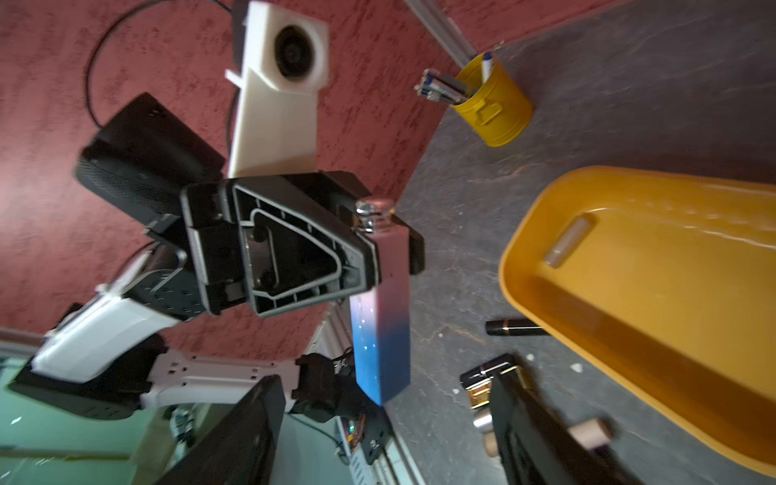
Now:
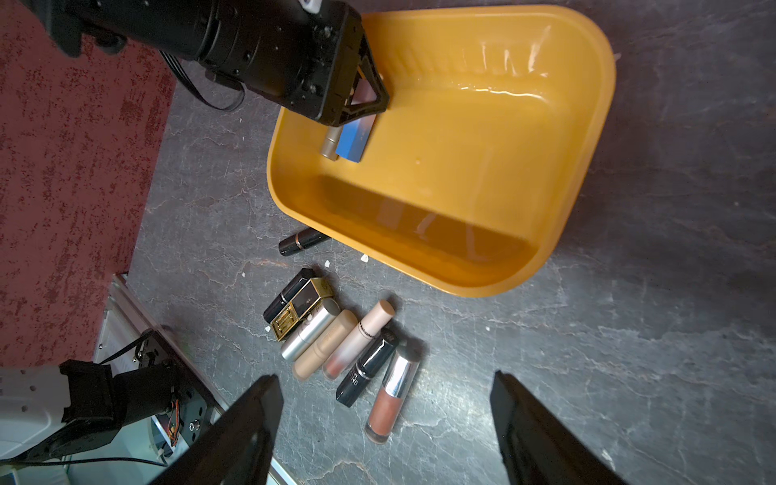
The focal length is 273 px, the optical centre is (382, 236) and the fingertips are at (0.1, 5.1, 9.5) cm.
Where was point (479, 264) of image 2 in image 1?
[752, 436]
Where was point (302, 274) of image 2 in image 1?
[505, 358]
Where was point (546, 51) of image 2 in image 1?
out of view
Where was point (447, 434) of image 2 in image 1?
out of view
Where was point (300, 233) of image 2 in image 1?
[509, 321]
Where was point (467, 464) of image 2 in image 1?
out of view
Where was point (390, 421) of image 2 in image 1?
out of view
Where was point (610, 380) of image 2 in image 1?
out of view
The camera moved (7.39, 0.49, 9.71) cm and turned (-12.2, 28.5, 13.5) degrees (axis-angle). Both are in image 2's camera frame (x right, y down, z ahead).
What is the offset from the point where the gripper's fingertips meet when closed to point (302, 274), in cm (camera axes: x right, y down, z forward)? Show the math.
Same point in image 1: (505, 358)
Lens distortion: small
Corrected for the turn = (505, 358) rotated by (12.2, -28.5, -13.5) degrees = (374, 273)
Shift in x = 374 - 302 = 72 px
Pixels from centre = 374 - 382 = -8 px
Depth = (focal length * move right - pixels from centre * move ahead) / shift = (273 * 7.39 - (-8) * 9.71) / 72 = (2017.47 - (-77.68)) / 72 = 2095.15 / 72 = 29.1 cm
Right of the camera: about -8.6 cm
Down from the camera: about 3.8 cm
From the fingertips = (right, down, depth) - fingertips = (-8.6, 3.8, 29.1) - (0.1, 5.1, 9.5) = (-8.7, -1.3, 19.6) cm
Would the fingertips close on that exact spot? no
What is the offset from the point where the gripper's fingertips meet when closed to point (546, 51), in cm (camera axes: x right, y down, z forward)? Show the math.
Same point in image 1: out of view, so can't triangulate
Depth by eye: about 17.2 cm
Right of the camera: about 10.4 cm
Down from the camera: about -10.9 cm
From the fingertips = (right, down, depth) - fingertips = (10.4, -10.9, 17.2) - (0.1, 5.1, 9.5) = (10.3, -16.0, 7.7) cm
Would the fingertips close on that exact spot? no
